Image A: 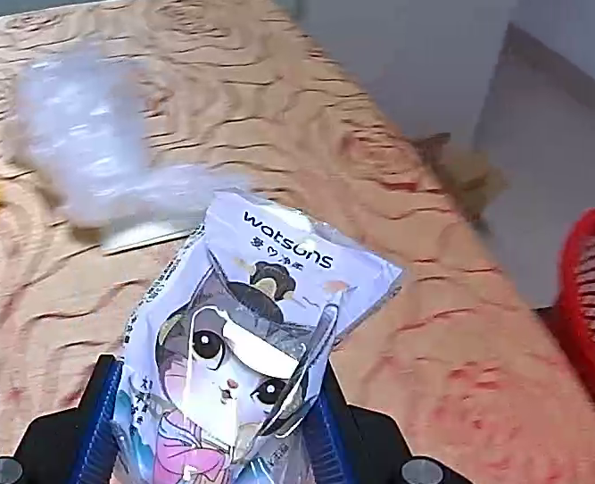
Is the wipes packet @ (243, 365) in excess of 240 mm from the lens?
No
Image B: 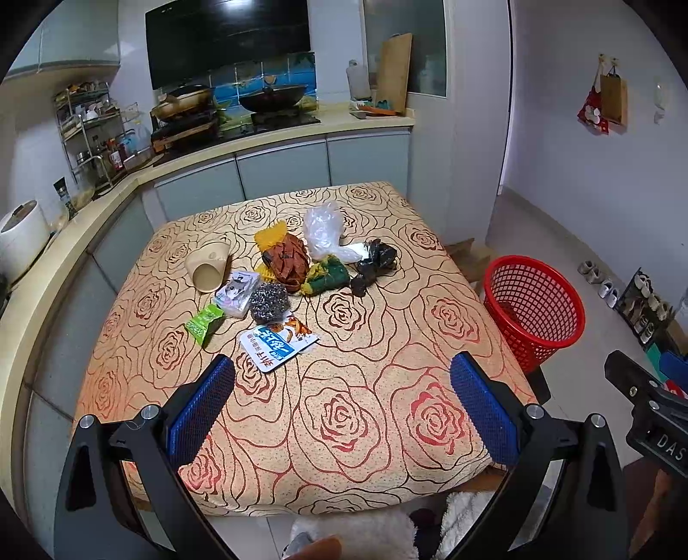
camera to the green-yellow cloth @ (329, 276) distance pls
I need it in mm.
375 mm from the camera.
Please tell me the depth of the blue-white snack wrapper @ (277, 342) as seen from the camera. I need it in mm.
Roughly 316 mm from the viewpoint.
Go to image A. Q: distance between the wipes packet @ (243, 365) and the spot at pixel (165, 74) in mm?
Looks like 308 mm.
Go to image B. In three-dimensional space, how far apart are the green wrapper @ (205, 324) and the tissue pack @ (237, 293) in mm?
I get 65 mm.
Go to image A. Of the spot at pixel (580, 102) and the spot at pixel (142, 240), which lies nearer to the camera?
Going with the spot at pixel (142, 240).
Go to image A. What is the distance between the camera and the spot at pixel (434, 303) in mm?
Depth: 254 mm.
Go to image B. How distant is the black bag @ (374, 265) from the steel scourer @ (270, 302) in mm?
I'd say 149 mm.
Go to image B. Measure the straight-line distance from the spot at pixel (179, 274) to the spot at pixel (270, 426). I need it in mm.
Looks like 353 mm.
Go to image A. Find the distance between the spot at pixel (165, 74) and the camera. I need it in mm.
About 368 mm.
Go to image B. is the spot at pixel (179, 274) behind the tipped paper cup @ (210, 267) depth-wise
Yes
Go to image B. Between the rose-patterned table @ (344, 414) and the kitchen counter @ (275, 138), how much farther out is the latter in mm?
Estimated 620 mm.
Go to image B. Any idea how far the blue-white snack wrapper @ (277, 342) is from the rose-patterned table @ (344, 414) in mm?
Looks like 122 mm.
